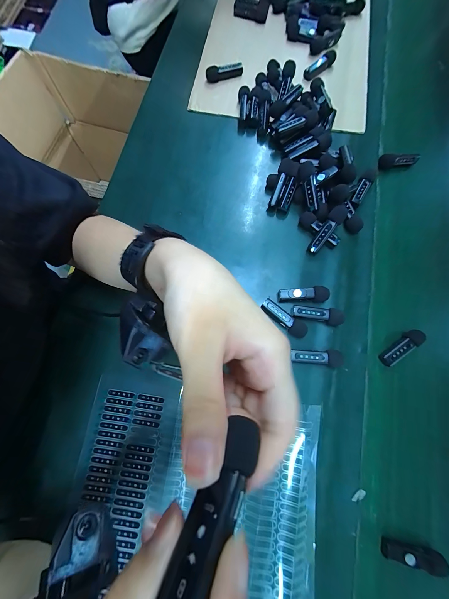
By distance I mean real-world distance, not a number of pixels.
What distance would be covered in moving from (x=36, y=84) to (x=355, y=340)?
951 mm

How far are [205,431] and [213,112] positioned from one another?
0.482 meters

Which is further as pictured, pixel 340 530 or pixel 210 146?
pixel 210 146

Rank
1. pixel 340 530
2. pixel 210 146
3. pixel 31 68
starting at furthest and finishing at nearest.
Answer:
pixel 31 68 → pixel 210 146 → pixel 340 530

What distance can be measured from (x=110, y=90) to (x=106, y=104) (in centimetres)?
5.9

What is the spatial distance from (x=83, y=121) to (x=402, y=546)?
109.4 cm

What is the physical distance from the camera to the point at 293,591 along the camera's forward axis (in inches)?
8.65

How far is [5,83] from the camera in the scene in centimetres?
58.5

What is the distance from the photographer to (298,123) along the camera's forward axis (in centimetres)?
34.6

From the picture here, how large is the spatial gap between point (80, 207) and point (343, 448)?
0.396m

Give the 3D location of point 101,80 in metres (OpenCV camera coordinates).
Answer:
(-0.293, -0.520, 0.541)

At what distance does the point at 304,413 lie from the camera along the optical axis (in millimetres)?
257

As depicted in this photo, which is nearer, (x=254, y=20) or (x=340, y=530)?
(x=340, y=530)

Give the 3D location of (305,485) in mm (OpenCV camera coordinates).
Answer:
(87, 200, 244)

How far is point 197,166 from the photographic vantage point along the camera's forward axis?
371mm

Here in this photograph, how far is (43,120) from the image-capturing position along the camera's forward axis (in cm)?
67.8

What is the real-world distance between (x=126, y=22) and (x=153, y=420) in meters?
0.972

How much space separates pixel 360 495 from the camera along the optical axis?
252 millimetres

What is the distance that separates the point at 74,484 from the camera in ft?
0.801

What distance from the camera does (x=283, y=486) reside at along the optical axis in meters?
0.244

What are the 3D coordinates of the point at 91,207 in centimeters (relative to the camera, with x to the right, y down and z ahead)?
(-14.3, -9.9, 24.5)

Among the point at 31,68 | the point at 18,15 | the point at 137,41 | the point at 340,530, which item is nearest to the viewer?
the point at 340,530

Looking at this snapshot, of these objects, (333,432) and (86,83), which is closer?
(333,432)
